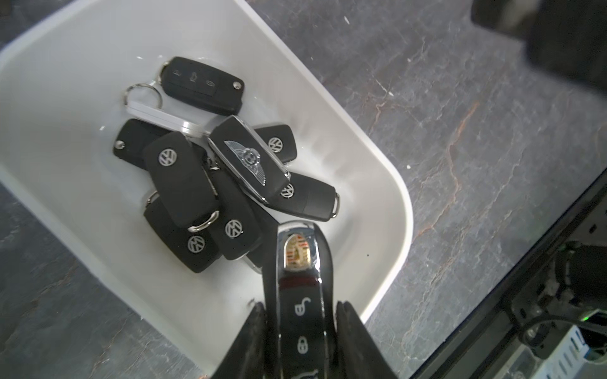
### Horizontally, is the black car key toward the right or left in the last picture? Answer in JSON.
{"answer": "left"}

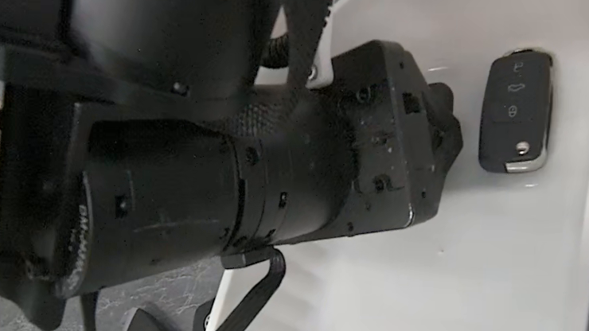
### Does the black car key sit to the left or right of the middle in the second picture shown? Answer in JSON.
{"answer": "right"}

